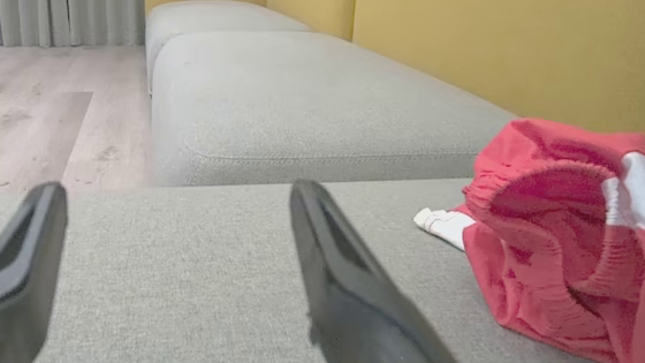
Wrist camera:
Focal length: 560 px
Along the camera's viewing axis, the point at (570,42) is 95.6 cm out.
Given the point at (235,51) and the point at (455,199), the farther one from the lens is the point at (235,51).
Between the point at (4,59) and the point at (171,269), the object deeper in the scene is the point at (4,59).
